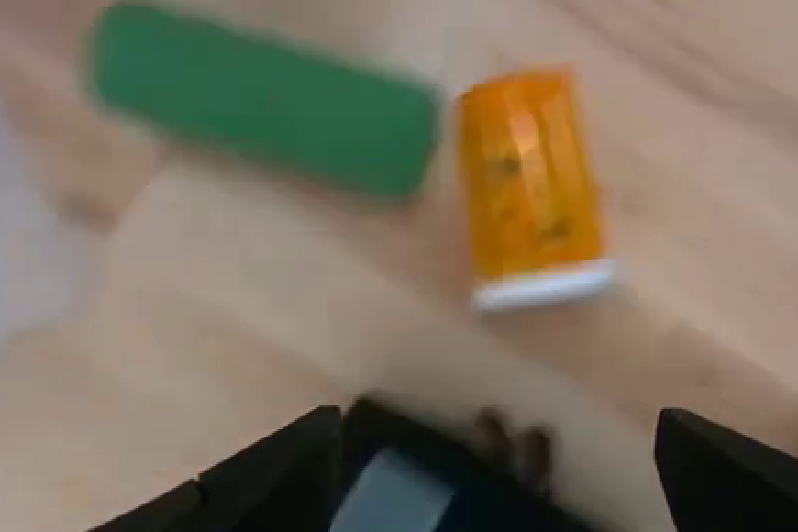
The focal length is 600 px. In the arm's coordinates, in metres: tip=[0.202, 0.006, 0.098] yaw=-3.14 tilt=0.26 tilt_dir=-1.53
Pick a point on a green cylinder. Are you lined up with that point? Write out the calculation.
Green cylinder: at (263, 98)
Where the gripper would land: (477, 348)
Gap right in the image ~ -0.066 m
Gap up in the image ~ 0.080 m
Image right, in the arm's axes = (cos(yaw), sin(yaw)) = (cos(-3.14), sin(-3.14)) = (-1.000, -0.002)
Image up, in the arm's axes = (-sin(yaw), cos(yaw)) = (0.002, -1.000)
Move = gap right * image right + gap up * image up = -0.066 * (-1.000, -0.002) + 0.080 * (0.002, -1.000) = (0.066, -0.080) m
Goal = tip + move = (0.202, 0.006) + (0.066, -0.080) = (0.268, -0.074) m
Distance to move = sqrt(0.066**2 + (-0.080)**2) = 0.104 m
Lined up (within 0.02 m)? 0.104 >= 0.02, so no
